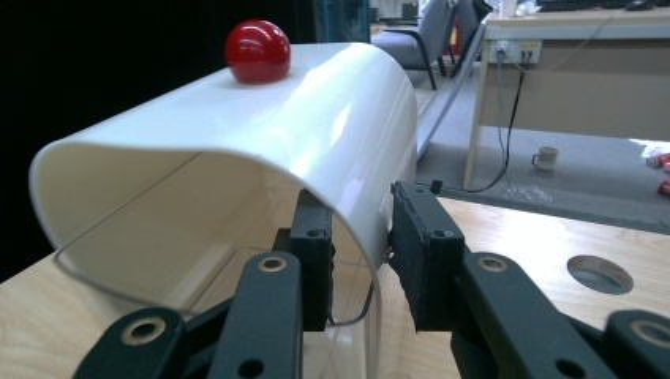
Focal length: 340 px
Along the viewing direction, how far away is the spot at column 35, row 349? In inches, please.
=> 11.3
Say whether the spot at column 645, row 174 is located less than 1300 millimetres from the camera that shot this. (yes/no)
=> no
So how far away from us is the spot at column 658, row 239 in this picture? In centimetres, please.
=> 34.8
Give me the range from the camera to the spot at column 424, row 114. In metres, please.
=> 2.508
